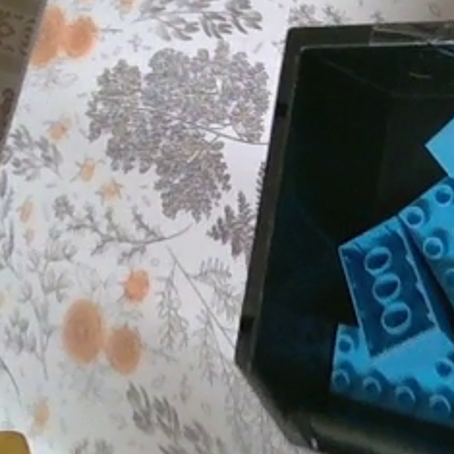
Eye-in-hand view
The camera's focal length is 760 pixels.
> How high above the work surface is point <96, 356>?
0.0 cm
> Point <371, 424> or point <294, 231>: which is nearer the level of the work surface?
point <371, 424>
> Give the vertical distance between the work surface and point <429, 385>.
2.3 cm
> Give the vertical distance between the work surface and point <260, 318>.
7.8 cm
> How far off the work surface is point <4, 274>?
0.0 cm
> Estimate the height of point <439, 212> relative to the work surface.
2.3 cm
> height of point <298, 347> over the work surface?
4.9 cm
